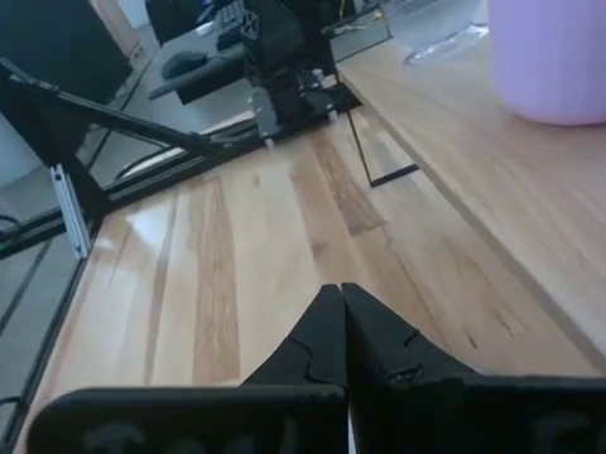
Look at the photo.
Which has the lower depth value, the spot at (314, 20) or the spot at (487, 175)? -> The spot at (487, 175).
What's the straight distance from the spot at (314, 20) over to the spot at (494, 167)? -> ~45.6 centimeters.
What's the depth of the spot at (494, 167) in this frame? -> ~20.4 centimeters.
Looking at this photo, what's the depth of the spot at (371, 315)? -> ~8.4 centimeters.
